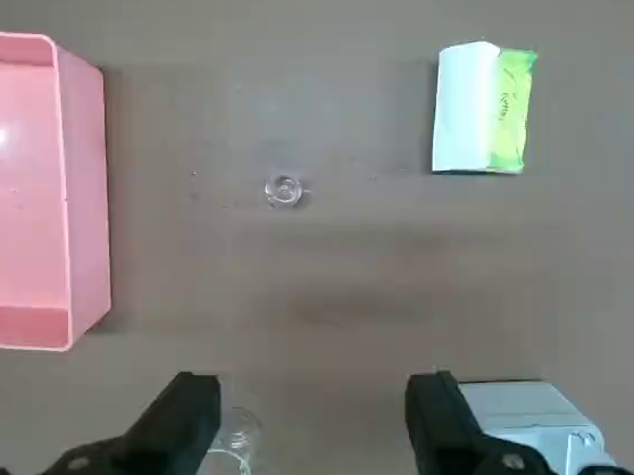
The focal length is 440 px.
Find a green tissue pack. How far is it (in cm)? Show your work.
Position in the image: (485, 109)
Opposite edges: (479, 171), (488, 42)
Apparent span = √((488 − 479)² + (171 − 42)²) = 129 px
Real span ≈ 13.1 cm
Distance = focal length × real span / apparent span = 440 × 13.1 / 129 = 44.7 cm
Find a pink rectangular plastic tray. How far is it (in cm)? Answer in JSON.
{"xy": [85, 193], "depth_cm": 48.2}
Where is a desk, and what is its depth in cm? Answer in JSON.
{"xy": [352, 296], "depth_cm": 56.7}
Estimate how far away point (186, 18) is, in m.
0.507
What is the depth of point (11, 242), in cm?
54.9
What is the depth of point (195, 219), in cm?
54.8
